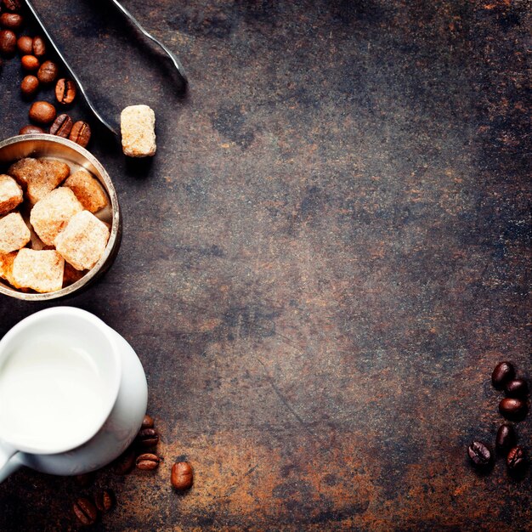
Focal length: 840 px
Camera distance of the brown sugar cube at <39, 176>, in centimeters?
34.4
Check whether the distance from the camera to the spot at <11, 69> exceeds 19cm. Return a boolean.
true
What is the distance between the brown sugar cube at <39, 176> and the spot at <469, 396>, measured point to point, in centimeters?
20.6
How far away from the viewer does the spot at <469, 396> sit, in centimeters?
37.0
